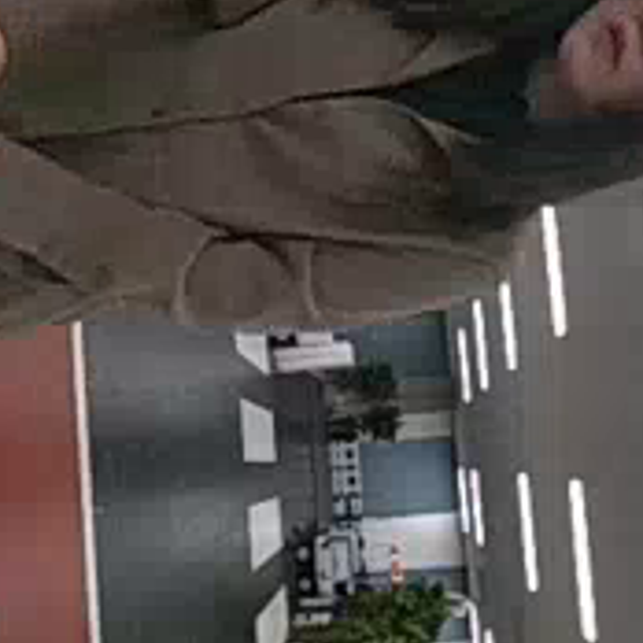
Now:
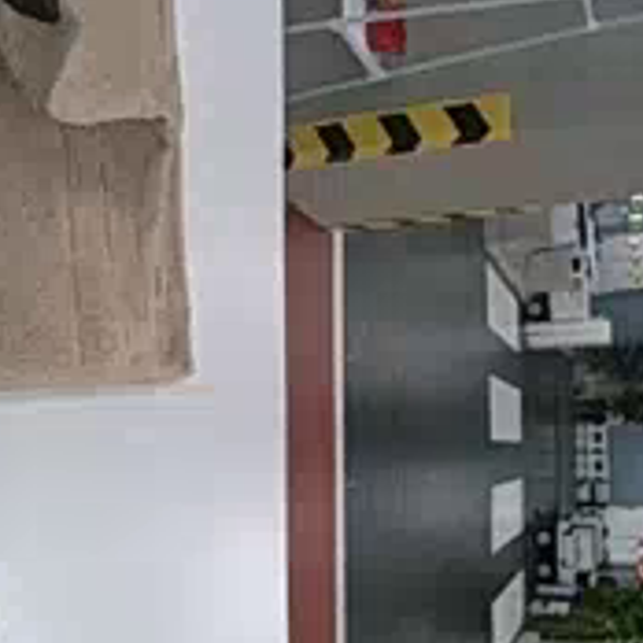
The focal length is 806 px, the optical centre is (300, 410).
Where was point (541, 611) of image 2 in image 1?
[304, 623]
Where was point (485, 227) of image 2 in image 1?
hidden
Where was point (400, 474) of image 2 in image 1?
[151, 500]
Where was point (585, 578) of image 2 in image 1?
[343, 587]
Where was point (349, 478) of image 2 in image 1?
[96, 507]
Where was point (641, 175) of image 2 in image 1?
hidden
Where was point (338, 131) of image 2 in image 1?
hidden
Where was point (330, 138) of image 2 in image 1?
hidden
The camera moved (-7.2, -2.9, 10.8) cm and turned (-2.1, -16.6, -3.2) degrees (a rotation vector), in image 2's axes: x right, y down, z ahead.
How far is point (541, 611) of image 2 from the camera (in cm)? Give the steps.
In image 1: (304, 623)
Lens distortion: small
With the camera's turn undone = (304, 623) rotated by (2.1, 16.6, 3.2) degrees = (532, 606)
Disparity in x = 532 - 541 = -9 px, too small to triangulate
Estimated depth ≈ 886.2 cm
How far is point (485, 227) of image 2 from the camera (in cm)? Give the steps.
In image 1: hidden, so can't triangulate
Estimated depth ≈ 671.3 cm
